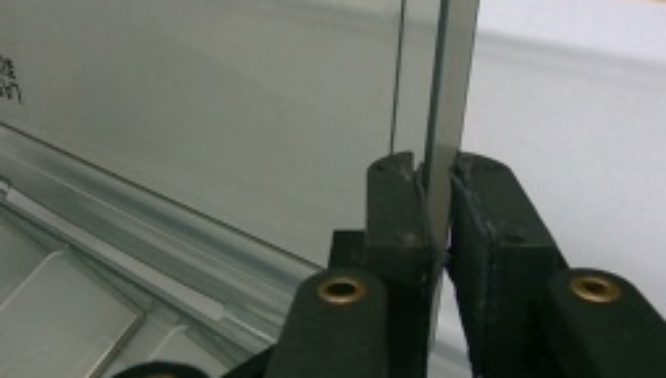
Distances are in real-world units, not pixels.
**What is the direct line distance between the point at (402, 350) and the point at (205, 51)? Round it. Answer in a sentence.**
A straight line from the point at (402, 350) to the point at (205, 51) would be 10 centimeters long.

**Please give distance of the point at (255, 135) from the point at (350, 311). Round it. Answer in a sentence.**
The 3D distance between the point at (255, 135) and the point at (350, 311) comes to 9 centimeters.

**What is the distance between the camera and the point at (205, 51)? Round it. Answer in a sentence.**
Looking through the camera, the point at (205, 51) is about 15 centimeters away.

**How far into the scene is the point at (255, 135), counting from the camera? Round it. Answer in a sentence.**
The point at (255, 135) lies at roughly 15 centimeters from the camera.

**What's the depth to the point at (648, 324)? Round it. Answer in a sentence.**
The point at (648, 324) is at a depth of 6 centimeters.

